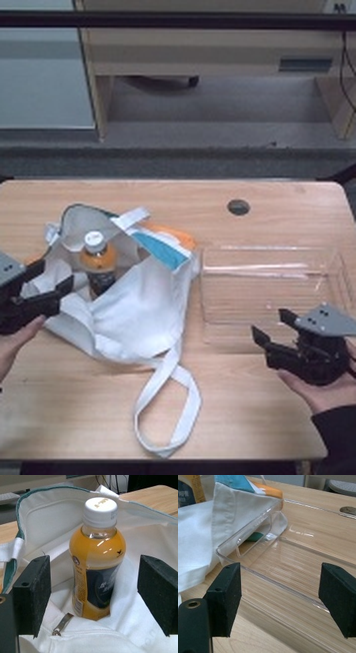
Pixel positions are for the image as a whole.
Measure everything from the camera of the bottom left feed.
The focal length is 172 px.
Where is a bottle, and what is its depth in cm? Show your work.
Location: (97, 561)
Endpoints: (72, 559), (122, 559)
Size in the image = 122 - 72 = 50 px
Physical size ≈ 5.0 cm
Distance from the camera = focal length × physical size / size in the image = 172 × 5.0 / 50 = 17.2 cm
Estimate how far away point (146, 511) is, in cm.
21.0
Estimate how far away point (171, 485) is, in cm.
145.5
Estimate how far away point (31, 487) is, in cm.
138.3
